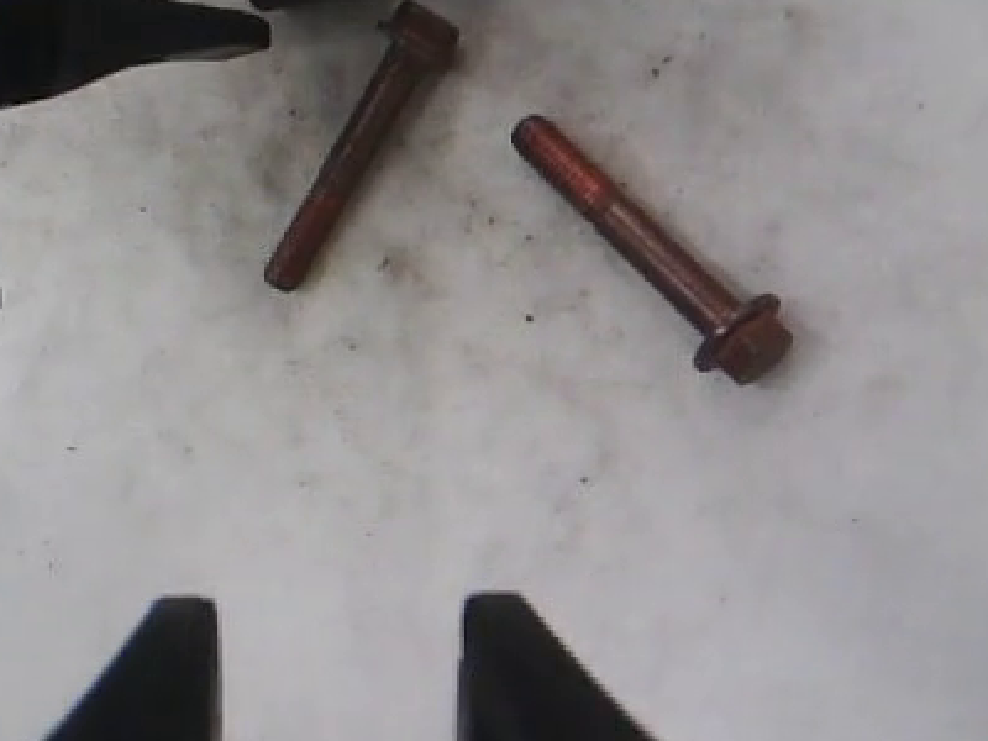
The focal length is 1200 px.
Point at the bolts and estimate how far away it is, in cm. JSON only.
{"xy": [361, 144], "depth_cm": 27.9}
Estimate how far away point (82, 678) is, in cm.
31.9
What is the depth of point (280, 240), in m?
0.291
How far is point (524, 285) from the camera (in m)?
0.268
